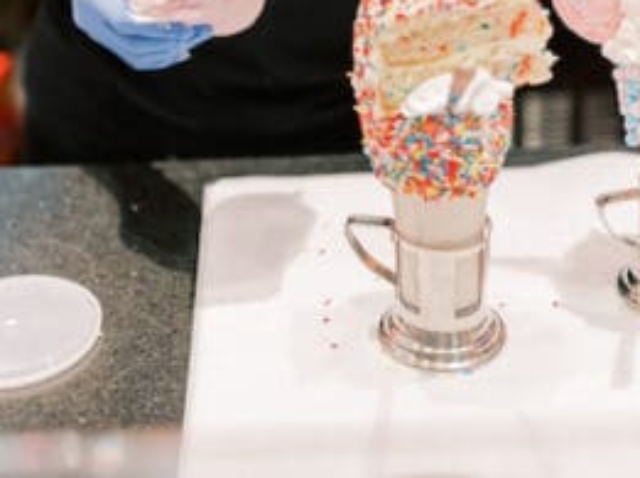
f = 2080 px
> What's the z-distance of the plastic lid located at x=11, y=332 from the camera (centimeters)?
145.7 centimeters
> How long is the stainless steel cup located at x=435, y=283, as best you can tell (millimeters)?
117 millimeters
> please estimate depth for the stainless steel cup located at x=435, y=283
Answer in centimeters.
138.2 centimeters
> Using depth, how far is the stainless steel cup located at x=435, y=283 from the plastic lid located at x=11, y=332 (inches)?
12.0 inches
